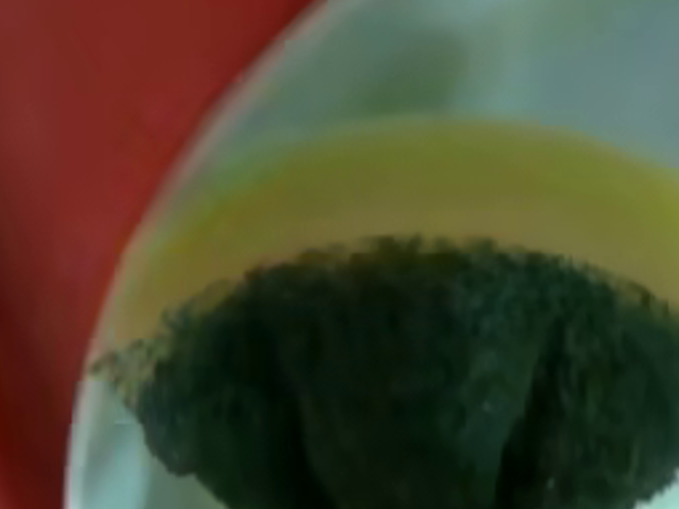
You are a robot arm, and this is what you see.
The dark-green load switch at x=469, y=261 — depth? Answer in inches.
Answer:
I don't see the dark-green load switch anywhere in the frame.
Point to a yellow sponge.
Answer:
x=432, y=369
